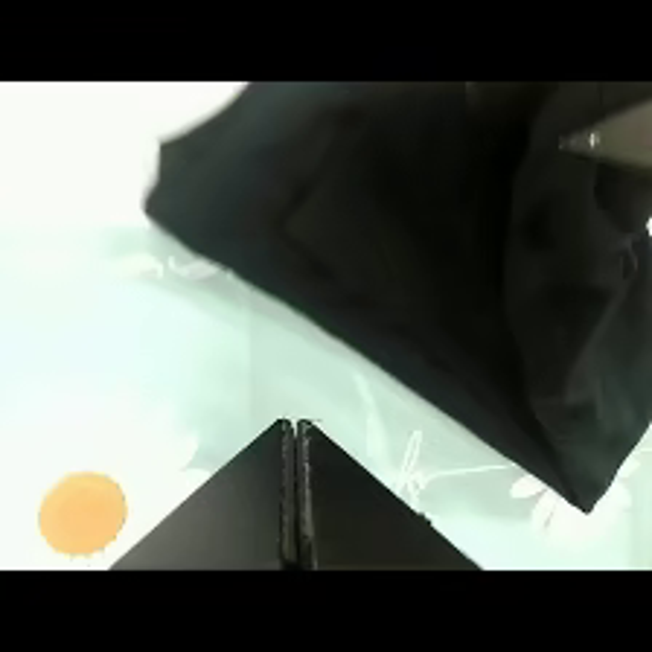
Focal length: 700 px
Taking depth into account, what's the distance between point (231, 237) and point (85, 295)?
a. 4.8 cm
b. 7.6 cm

b

Taking depth into account, what's the distance between point (173, 356) and point (129, 149)?
a. 9.8 cm
b. 17.7 cm

a

Taking depth into account, what's the distance between point (24, 330) and point (484, 286)?
a. 25.5 cm
b. 2.5 cm
c. 5.5 cm
d. 11.8 cm

a

Checking: how far is point (173, 356) from my camera right now?
a. 132.6 cm
b. 266.4 cm
c. 32.9 cm
d. 66.0 cm

c

Which is more close to camera, point (484, 286) or point (129, 149)?
a. point (484, 286)
b. point (129, 149)

b

